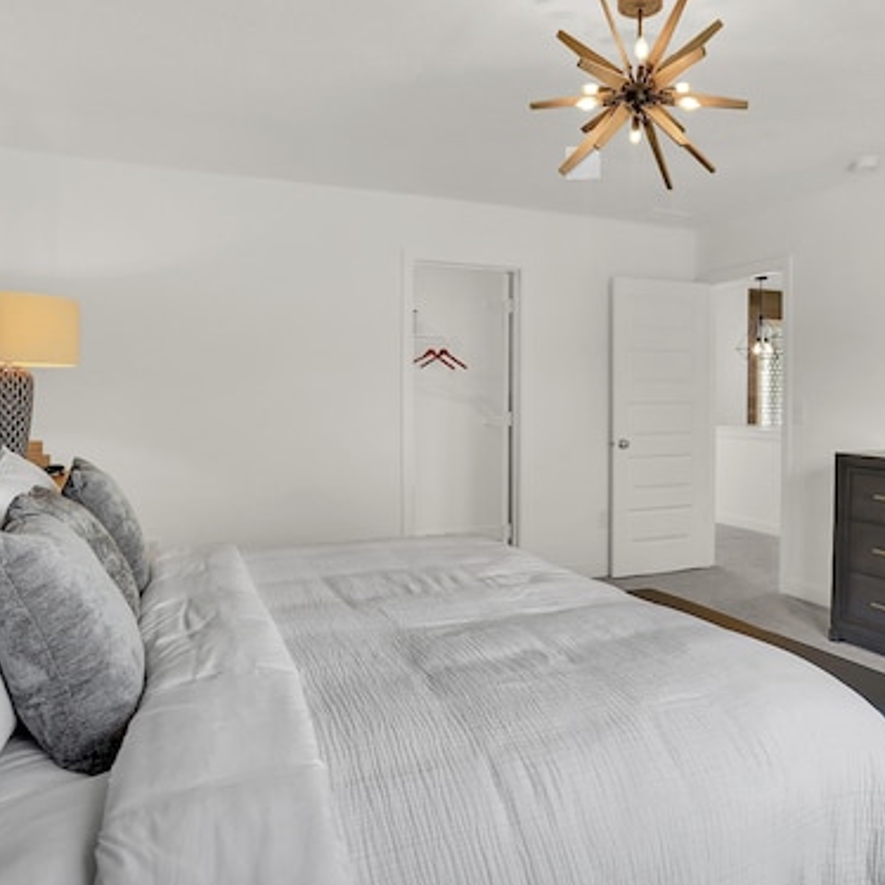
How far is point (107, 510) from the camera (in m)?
2.033
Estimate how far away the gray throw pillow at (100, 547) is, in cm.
161.8
